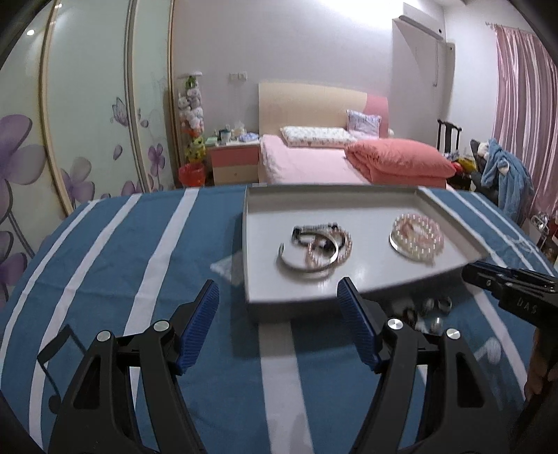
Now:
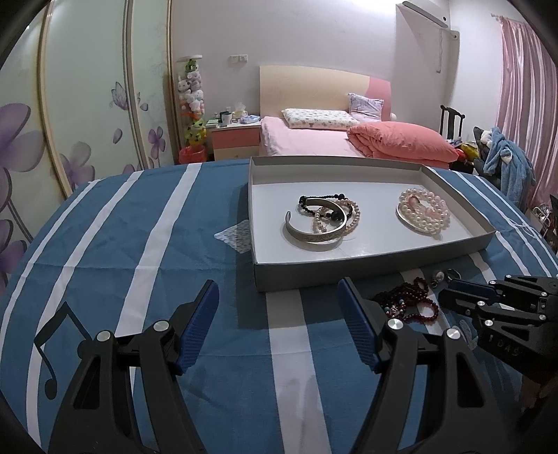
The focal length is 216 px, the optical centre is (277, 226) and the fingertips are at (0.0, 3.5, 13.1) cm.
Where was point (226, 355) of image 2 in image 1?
[221, 382]
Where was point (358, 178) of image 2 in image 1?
[353, 204]
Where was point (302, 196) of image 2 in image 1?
[296, 227]
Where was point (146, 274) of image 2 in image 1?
[145, 302]
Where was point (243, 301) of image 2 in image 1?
[237, 332]
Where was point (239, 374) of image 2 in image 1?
[233, 400]
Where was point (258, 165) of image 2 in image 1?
[253, 194]
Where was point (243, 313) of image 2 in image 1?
[237, 344]
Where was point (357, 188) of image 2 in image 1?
[352, 214]
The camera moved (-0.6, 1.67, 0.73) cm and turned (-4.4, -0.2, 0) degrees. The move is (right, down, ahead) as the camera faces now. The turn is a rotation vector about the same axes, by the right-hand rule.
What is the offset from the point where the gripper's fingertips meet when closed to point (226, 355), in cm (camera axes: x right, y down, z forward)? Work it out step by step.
In image 1: (221, 382)
Lens distortion: too large to triangulate
Depth ≈ 12.4 cm
Right of the camera ≈ -3.5 cm
Down from the camera ≈ 8.7 cm
From the fingertips = (right, down, depth) - fingertips = (-3.5, 8.7, 12.4) - (0.0, 3.5, 13.1) = (-3.5, 5.2, -0.7) cm
Would closing now pinch that exact spot? no
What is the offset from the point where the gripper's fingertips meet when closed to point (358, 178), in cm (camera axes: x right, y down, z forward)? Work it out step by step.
In image 1: (353, 204)
Lens distortion: small
Without the rotation = (353, 204) rotated by (4.4, 0.2, 0) degrees = (355, 187)
Shift in y = 187 - 178 = 9 px, too small to triangulate
Depth ≈ 32.4 cm
Right of the camera ≈ 13.0 cm
Down from the camera ≈ -7.8 cm
From the fingertips = (right, down, depth) - fingertips = (13.0, -7.8, 32.4) - (0.0, 3.5, 13.1) = (13.0, -11.3, 19.3) cm
Would closing now pinch that exact spot? no
